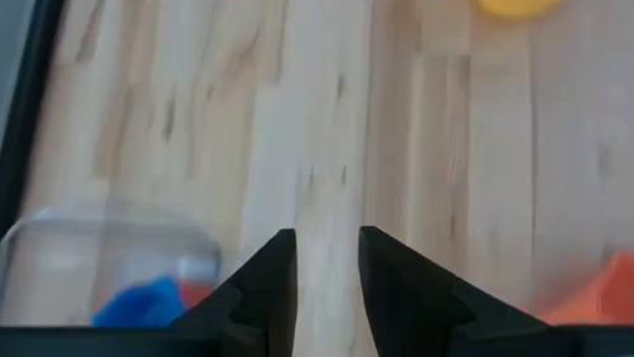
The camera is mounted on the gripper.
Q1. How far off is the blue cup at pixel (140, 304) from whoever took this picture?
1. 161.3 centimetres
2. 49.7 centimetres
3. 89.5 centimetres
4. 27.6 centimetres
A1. 4

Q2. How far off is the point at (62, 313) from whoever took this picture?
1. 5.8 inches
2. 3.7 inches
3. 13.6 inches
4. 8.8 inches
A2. 3

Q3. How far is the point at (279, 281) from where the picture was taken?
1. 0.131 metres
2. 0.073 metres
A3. 2

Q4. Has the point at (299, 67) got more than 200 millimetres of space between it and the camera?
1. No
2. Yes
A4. 2

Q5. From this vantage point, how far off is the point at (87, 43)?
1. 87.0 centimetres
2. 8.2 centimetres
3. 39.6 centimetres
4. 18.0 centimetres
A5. 3

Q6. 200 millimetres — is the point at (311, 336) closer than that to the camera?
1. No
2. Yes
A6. 1

